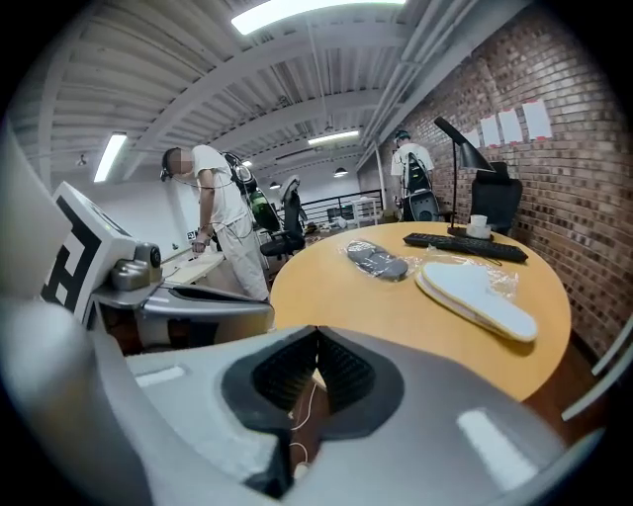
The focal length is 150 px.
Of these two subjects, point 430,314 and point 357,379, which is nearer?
point 357,379

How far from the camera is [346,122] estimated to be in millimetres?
3167

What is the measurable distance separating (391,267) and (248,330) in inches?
14.49

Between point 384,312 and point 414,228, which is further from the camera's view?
point 414,228

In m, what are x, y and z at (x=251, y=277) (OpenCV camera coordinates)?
(-0.545, 0.199, 1.160)

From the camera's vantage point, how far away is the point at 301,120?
2378 millimetres

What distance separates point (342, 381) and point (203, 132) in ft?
13.753

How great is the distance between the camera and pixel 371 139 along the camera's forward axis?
392.7 cm

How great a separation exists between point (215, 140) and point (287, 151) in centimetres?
217.8

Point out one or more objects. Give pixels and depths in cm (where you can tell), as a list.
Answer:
- grey slipper (375, 260): 43.3 cm
- white slipper (477, 293)

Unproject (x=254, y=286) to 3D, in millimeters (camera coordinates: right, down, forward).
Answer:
(-532, 278, 1184)

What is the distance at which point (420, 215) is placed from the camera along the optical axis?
1.544 m

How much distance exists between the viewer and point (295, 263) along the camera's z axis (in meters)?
0.627

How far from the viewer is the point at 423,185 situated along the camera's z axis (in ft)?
4.696

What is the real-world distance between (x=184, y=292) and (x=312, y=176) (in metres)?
5.380

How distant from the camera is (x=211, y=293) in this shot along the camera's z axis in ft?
0.403

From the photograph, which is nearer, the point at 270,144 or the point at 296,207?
the point at 296,207

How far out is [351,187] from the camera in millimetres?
4829
